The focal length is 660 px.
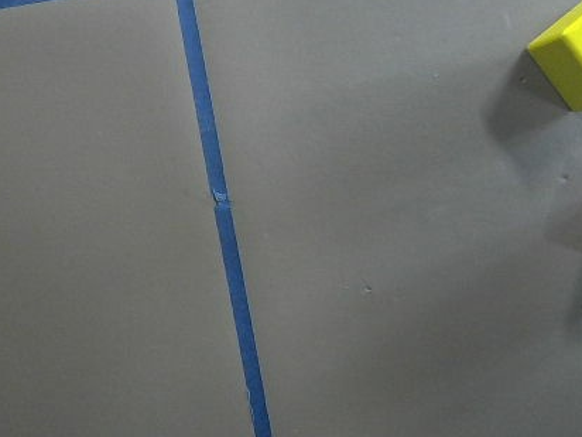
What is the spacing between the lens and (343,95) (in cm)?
38.4

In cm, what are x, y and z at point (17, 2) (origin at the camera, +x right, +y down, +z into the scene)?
(-15.6, -12.3, 36.7)

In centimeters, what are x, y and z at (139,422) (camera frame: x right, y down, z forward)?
(-9.0, 12.0, 39.2)

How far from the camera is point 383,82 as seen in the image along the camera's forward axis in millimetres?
385

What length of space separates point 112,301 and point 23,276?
0.053 m

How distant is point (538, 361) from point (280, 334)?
0.158 m

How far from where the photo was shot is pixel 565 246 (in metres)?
0.401

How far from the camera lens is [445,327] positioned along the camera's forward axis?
0.400 metres

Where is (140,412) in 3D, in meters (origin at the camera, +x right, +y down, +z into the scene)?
(-0.089, 0.114, 0.392)

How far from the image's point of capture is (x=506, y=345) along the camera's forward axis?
0.403 m

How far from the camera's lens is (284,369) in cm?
39.6

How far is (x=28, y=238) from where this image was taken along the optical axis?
379mm

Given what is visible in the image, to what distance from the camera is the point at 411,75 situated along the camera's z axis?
1.267 feet

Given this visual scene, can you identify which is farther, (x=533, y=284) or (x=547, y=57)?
(x=533, y=284)

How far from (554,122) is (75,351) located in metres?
0.315

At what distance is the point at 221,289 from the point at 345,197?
9.1 centimetres

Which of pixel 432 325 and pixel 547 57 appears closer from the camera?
pixel 547 57

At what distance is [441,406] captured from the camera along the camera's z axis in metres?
0.404

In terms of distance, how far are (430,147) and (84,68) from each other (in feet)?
0.679

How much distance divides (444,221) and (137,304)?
18.8 cm
